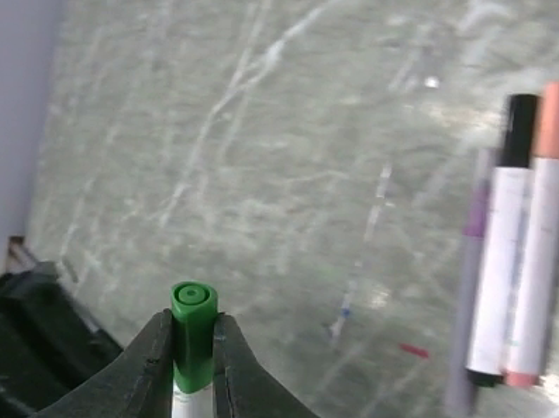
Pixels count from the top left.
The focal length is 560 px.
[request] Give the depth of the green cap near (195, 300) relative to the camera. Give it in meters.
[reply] 0.140 m
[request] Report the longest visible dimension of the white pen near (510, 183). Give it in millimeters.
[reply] 122 mm
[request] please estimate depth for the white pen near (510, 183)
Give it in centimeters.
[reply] 22.6 cm
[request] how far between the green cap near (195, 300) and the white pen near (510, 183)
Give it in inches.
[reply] 6.2 in
